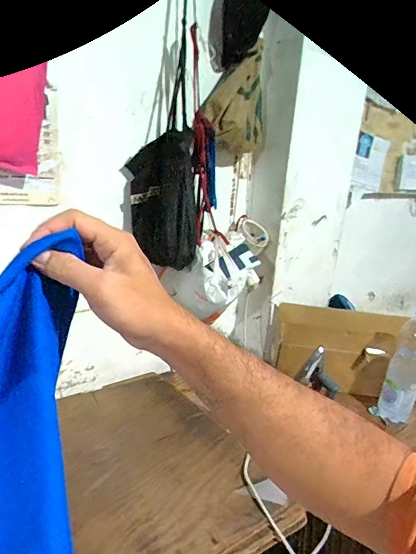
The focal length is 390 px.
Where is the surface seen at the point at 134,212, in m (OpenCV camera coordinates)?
(-0.208, -0.183, 1.097)

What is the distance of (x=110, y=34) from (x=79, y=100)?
197 millimetres

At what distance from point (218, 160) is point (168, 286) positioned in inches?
17.63

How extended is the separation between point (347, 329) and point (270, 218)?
42.1 centimetres

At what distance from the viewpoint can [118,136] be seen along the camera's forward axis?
1114 millimetres

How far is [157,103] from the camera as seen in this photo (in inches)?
42.01

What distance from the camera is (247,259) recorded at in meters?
1.064

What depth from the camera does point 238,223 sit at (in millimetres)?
1276

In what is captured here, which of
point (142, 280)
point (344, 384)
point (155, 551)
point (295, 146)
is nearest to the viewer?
point (142, 280)

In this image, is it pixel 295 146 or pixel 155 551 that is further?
pixel 295 146

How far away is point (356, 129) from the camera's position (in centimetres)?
122.7

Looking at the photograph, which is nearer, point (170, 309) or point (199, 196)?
point (170, 309)

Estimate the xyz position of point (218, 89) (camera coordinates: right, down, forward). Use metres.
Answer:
(0.031, -0.530, 1.098)

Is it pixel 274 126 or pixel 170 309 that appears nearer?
pixel 170 309

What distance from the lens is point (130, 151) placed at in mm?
1089

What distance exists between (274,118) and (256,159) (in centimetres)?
15.1

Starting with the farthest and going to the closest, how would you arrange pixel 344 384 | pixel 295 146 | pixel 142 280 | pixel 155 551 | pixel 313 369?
pixel 295 146, pixel 344 384, pixel 313 369, pixel 155 551, pixel 142 280

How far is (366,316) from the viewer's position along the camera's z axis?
3.667ft

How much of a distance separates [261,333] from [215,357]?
106.6cm

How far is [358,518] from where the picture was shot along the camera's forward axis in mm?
307

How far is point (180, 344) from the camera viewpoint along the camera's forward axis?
306 mm

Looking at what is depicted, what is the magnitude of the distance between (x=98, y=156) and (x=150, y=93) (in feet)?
0.744

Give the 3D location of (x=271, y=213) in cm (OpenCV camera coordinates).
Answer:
(20.4, -20.4, 125.4)
